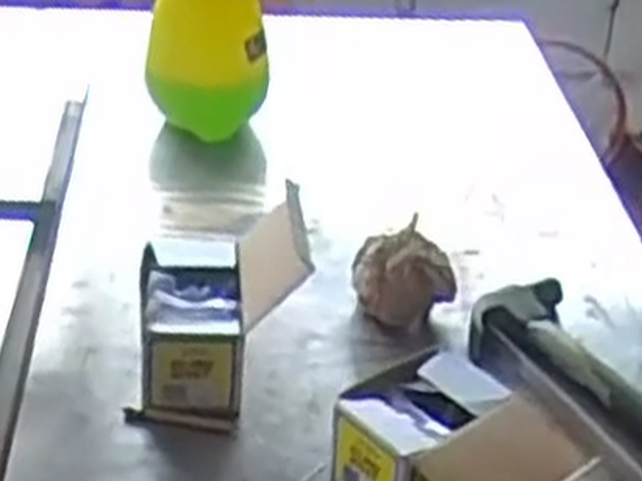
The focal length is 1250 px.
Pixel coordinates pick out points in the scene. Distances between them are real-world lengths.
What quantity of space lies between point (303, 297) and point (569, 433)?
309 mm

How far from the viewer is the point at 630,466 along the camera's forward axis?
941mm

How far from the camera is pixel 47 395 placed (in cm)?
101.5

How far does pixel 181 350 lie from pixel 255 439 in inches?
3.60

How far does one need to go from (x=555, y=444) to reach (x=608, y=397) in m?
0.14

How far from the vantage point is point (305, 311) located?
3.704 feet

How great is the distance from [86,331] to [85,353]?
0.095 ft

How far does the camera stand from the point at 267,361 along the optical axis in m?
1.04

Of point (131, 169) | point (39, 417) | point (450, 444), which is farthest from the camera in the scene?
point (131, 169)

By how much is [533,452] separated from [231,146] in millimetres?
616

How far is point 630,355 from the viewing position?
3.583 feet

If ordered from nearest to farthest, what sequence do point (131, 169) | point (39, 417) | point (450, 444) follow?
point (450, 444) < point (39, 417) < point (131, 169)

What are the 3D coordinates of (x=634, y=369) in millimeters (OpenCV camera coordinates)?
(269, 111, 1066)

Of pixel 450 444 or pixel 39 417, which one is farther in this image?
pixel 39 417

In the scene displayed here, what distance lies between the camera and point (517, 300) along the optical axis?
1122 mm

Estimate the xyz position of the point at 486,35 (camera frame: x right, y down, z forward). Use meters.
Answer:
(0.217, -0.269, 1.630)

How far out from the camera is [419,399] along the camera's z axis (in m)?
0.91

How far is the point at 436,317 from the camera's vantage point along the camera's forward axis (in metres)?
1.13

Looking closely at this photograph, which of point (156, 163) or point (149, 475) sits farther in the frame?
point (156, 163)

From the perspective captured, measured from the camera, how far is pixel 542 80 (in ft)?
5.26

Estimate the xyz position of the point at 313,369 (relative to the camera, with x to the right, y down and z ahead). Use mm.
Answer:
(-6, 108, 1053)

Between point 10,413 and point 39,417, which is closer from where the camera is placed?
point 10,413

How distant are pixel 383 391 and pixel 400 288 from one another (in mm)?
187
